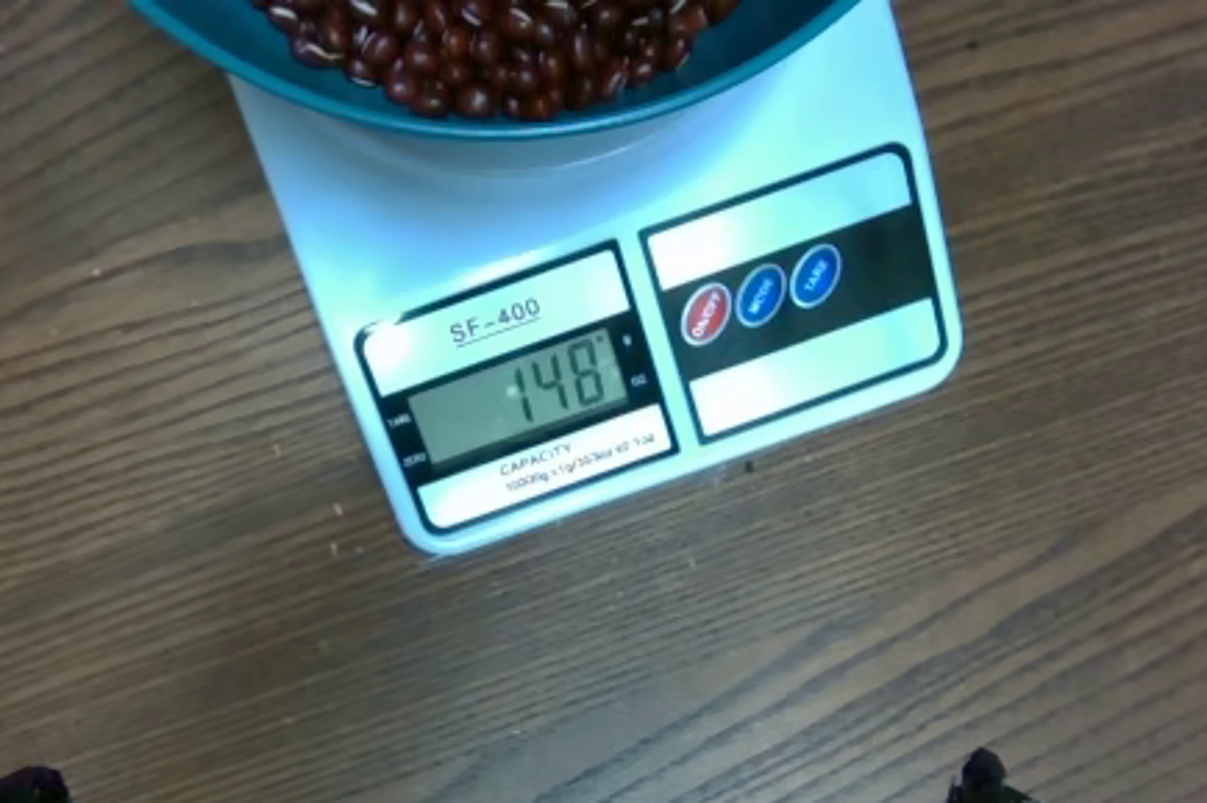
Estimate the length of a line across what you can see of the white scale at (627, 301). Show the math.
True size ≈ 15.2 cm
Edges: (322, 325), (927, 164)
Size in the image = √((927 - 322)² + (325 - 164)²) = 626 px
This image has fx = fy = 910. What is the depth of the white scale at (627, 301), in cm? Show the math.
Depth = focal length · true size / size in the image = 910 · 15.2 / 626 = 22.1 cm
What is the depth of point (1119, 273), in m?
0.245
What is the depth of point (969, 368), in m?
0.248
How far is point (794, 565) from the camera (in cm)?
25.5
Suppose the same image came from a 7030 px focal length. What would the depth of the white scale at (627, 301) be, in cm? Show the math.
Depth = focal length · true size / size in the image = 7030 · 15.2 / 626 = 170.7 cm
